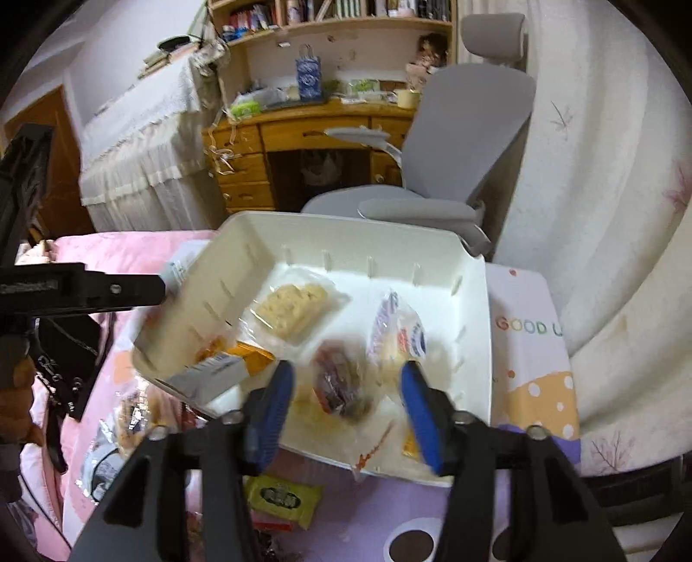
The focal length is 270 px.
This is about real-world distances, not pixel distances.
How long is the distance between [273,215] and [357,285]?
0.463 feet

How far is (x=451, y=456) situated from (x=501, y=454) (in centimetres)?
1.7

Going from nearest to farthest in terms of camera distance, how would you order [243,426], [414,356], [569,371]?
[243,426], [414,356], [569,371]

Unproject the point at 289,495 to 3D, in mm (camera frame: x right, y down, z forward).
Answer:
(-50, 169, 176)

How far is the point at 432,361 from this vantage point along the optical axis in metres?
0.266

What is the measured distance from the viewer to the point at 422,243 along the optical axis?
0.289m

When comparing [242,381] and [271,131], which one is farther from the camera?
[271,131]

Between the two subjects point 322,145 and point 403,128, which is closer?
point 403,128

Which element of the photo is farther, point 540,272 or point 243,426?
point 540,272

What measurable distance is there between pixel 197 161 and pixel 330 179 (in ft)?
2.541

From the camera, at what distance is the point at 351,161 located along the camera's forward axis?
1383mm

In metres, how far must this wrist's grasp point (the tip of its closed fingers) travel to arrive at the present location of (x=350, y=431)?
0.124

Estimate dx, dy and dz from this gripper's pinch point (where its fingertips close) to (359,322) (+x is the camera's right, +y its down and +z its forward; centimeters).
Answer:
(1.3, -0.7, 17.7)

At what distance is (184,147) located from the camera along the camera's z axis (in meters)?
1.012

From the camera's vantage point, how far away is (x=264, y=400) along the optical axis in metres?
0.086

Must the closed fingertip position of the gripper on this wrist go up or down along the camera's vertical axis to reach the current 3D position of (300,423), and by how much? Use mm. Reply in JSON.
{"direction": "down", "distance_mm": 84}

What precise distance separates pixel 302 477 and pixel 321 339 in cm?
15.3

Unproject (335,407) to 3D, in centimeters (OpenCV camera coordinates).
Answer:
(-1.0, 9.7, 21.8)

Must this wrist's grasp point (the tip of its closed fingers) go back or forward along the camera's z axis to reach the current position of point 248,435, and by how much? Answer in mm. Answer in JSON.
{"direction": "back", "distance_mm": 59}

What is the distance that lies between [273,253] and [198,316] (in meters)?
0.141

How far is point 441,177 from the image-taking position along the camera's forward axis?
61.3 cm

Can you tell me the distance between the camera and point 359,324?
0.998 ft

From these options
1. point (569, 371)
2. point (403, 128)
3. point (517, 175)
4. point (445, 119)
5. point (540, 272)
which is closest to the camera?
point (569, 371)

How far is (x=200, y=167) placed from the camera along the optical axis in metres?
1.150

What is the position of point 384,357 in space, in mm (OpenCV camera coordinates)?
(31, 50, 215)

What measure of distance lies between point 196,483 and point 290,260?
12.20 inches

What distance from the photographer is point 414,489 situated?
7.33 inches
